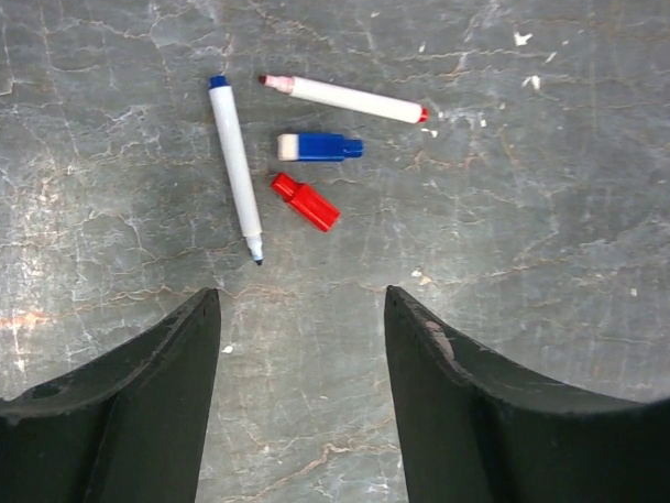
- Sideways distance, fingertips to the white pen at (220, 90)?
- left by 3.5 cm
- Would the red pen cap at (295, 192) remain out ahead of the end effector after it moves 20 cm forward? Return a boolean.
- false
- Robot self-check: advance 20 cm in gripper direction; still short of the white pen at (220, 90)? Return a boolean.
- false
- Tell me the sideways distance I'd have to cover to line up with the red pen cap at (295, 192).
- left by 0.3 cm
